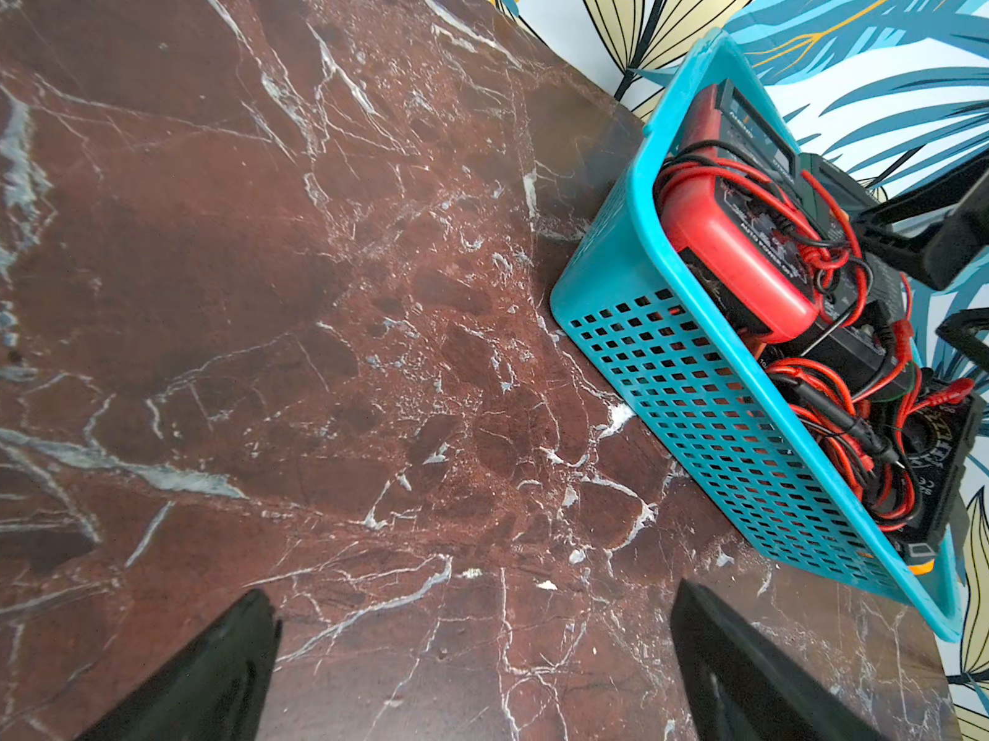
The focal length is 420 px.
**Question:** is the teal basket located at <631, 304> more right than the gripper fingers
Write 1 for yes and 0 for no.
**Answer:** 1

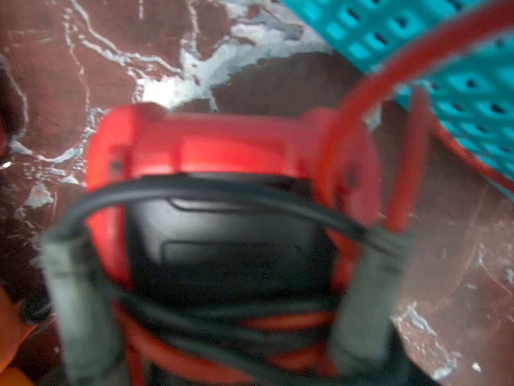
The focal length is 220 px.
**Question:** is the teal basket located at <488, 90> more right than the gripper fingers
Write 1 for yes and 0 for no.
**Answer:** 1

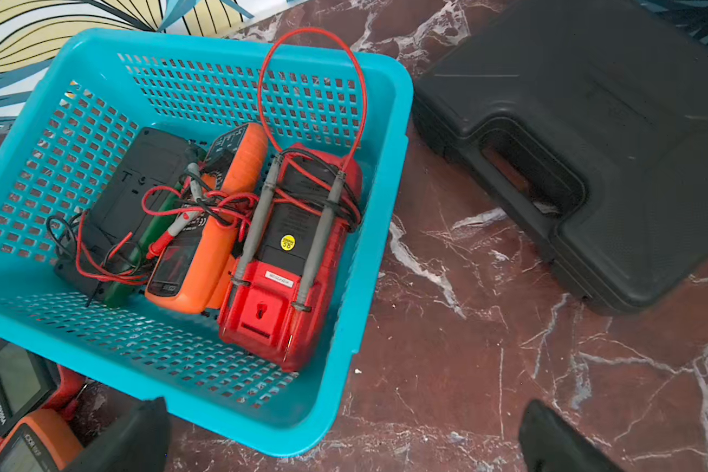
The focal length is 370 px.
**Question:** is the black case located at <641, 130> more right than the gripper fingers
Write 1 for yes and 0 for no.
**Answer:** 1

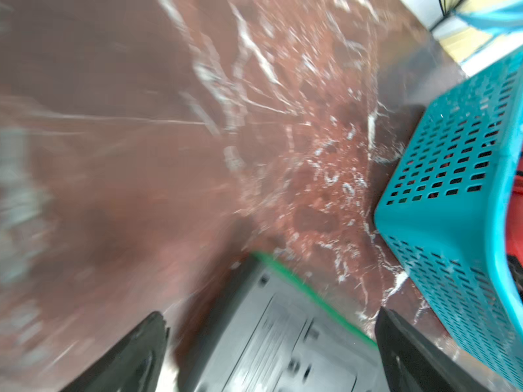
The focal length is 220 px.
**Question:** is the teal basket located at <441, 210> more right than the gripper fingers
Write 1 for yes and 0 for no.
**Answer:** 1

